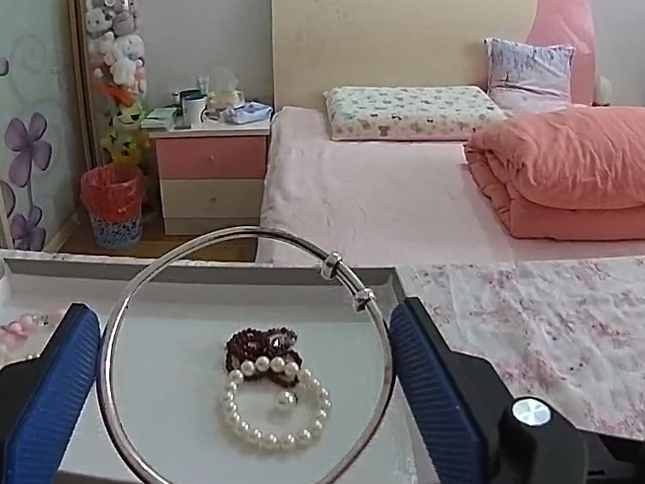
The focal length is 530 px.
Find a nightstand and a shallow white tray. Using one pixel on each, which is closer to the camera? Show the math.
Nightstand: at (212, 169), depth ≈ 208.0 cm
Shallow white tray: at (178, 323), depth ≈ 38.5 cm
Comparison: 38.5 < 208.0
Closer to the camera: shallow white tray
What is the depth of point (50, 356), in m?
0.09
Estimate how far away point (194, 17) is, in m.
2.26
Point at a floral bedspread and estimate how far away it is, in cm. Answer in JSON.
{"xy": [629, 346], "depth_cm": 30.6}
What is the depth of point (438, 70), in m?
2.13
